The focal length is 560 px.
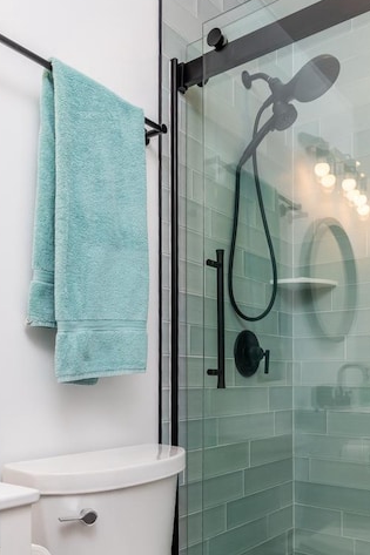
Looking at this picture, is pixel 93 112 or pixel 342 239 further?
pixel 342 239

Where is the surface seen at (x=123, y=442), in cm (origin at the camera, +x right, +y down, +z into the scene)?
(-17, 47, 154)

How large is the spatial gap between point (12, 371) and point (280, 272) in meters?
0.94

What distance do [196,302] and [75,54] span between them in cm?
77

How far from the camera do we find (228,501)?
5.74 ft

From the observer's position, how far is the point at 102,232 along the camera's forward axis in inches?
55.0

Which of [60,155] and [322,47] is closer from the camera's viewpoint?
[60,155]

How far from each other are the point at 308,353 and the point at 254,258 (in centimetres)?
35

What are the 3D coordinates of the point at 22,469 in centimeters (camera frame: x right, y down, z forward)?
(-34, 40, 112)

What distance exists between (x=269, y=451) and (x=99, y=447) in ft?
2.09

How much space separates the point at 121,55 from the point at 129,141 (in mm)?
339

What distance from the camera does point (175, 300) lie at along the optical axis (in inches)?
69.4

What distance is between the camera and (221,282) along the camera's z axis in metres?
1.82

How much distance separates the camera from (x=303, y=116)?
1835 millimetres

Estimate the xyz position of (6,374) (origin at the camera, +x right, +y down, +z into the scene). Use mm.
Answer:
(-398, 220, 1244)

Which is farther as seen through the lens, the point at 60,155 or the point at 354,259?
the point at 354,259

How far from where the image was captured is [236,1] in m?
2.30

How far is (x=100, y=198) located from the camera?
1.41 metres

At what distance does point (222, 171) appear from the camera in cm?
189

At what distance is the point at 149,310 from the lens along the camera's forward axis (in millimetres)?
1691

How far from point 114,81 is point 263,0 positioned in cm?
54
